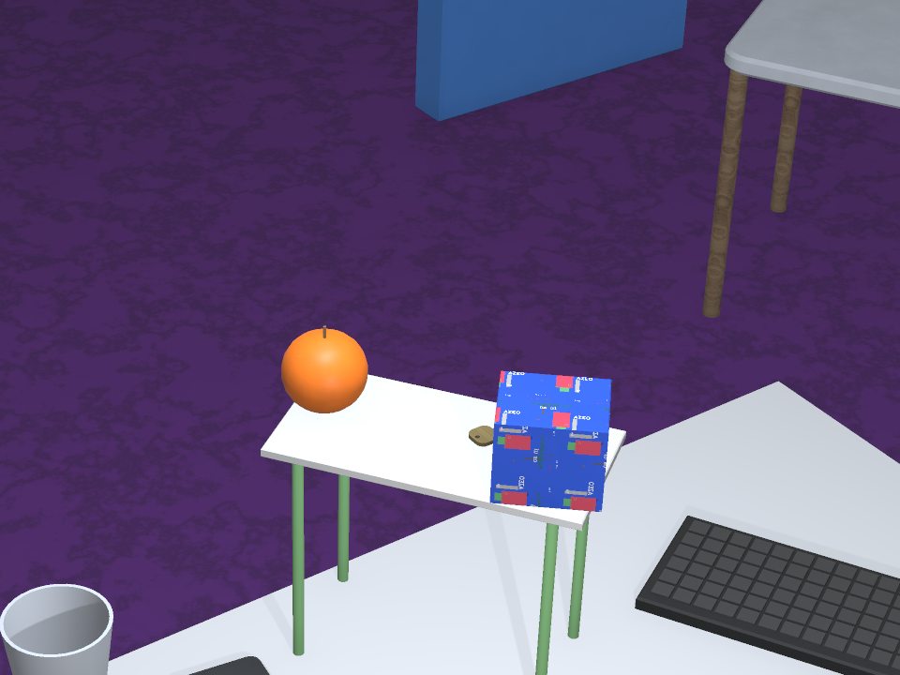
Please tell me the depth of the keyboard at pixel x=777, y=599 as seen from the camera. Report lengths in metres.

1.84

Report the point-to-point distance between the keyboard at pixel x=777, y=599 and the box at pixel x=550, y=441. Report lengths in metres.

0.36

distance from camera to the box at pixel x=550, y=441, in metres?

1.59

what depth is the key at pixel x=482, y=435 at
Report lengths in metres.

1.69

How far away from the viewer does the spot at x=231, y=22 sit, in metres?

4.35

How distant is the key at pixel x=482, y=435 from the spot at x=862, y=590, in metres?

0.39

